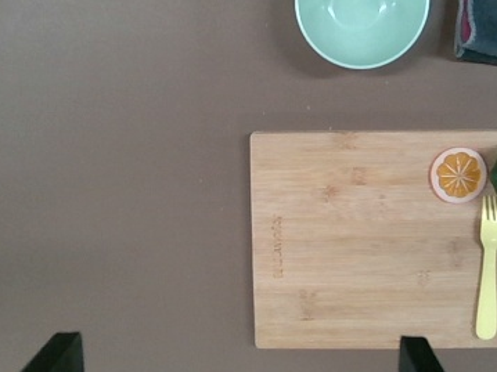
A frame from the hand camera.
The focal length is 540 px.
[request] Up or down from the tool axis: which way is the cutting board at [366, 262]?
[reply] The gripper should go down.
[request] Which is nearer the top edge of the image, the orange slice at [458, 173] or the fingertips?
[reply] The orange slice at [458, 173] is nearer the top of the image than the fingertips.
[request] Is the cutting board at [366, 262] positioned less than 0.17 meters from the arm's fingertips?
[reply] Nope
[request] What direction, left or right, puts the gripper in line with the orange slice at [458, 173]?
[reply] The orange slice at [458, 173]? right.
